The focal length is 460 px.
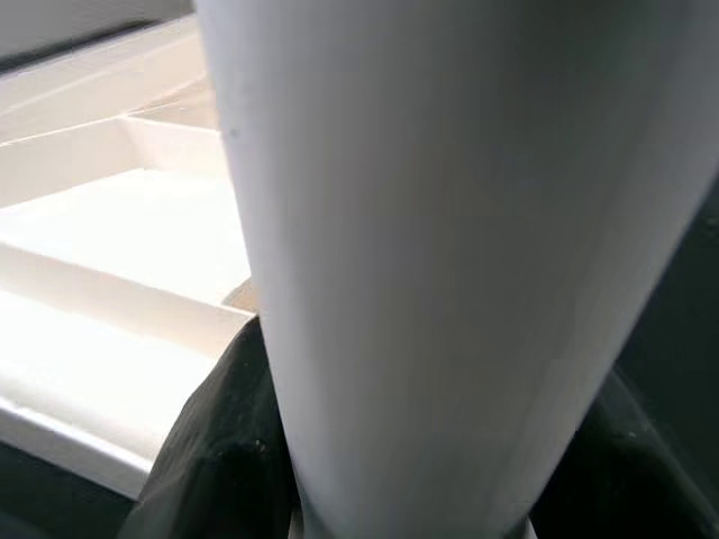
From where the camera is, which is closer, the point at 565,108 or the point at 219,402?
the point at 565,108

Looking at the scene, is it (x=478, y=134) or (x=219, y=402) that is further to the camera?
(x=219, y=402)

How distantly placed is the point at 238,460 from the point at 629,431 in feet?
0.161

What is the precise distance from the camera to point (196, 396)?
0.213 ft

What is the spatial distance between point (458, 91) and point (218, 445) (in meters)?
0.048

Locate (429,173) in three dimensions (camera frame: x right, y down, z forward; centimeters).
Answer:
(0.7, -0.8, 4.2)

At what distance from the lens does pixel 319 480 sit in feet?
0.196

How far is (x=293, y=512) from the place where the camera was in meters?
0.064

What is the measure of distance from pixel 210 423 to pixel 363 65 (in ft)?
0.152

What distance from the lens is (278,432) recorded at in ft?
0.194

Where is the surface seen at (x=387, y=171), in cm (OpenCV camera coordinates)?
(0.3, -0.9, 4.3)

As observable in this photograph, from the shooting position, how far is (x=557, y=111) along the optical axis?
0.039 m

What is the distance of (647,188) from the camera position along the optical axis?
4.5 cm

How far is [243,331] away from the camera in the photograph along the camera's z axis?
7.3cm

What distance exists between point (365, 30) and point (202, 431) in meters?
0.050

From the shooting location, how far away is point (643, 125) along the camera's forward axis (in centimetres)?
4.0

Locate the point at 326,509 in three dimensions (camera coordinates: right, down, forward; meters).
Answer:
(-0.004, 0.033, 0.061)

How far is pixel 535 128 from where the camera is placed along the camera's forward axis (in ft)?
0.130

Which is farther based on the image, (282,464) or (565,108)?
(282,464)
